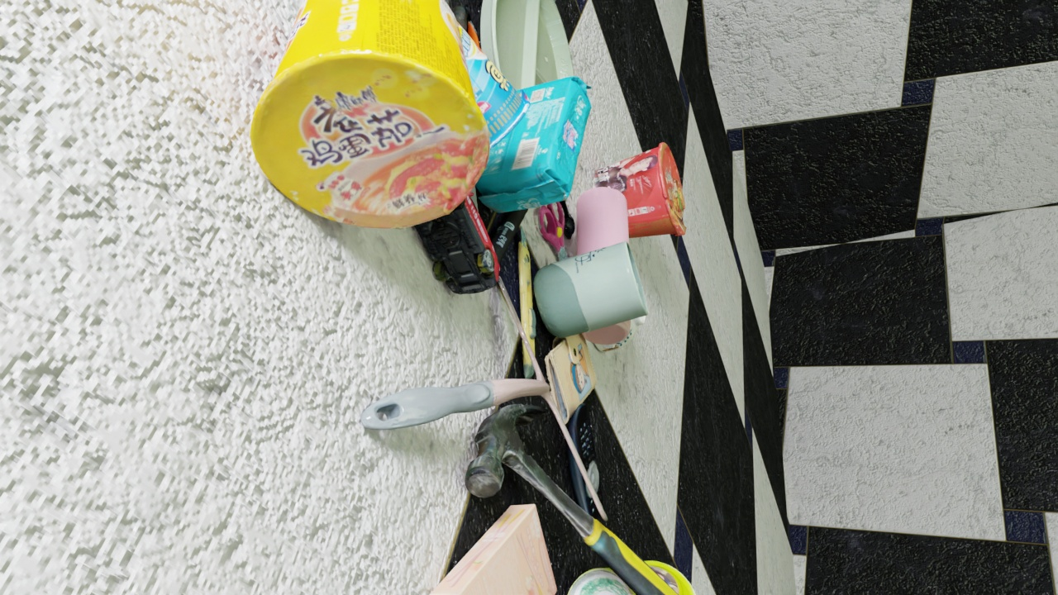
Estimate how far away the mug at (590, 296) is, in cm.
82.2
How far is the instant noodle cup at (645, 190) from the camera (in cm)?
111.6
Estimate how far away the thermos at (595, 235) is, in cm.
92.8
